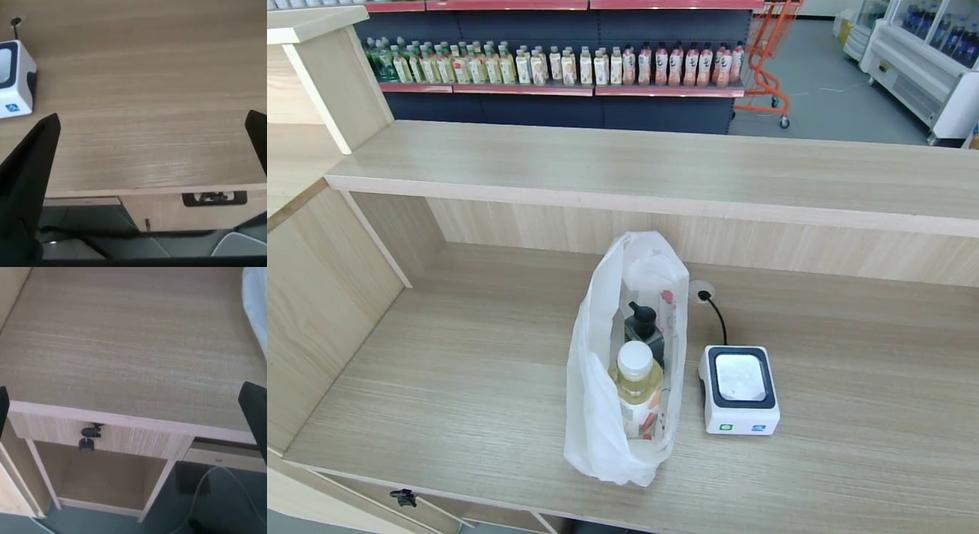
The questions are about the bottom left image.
How much distance separates the camera from the spot at pixel (0,355)?
A. 225 mm
B. 408 mm
B. 408 mm
Measure the straight-line distance from the spot at pixel (0,355) to the spot at pixel (120,330).
A. 109 mm
B. 184 mm
C. 312 mm
D. 64 mm
B. 184 mm
Could you estimate how far the spot at pixel (166,289) is from the camera?
A. 537 mm
B. 908 mm
A. 537 mm
How long would a straight line from the spot at pixel (33,446) to the spot at pixel (136,429) be?
A. 237 mm
B. 400 mm
A. 237 mm
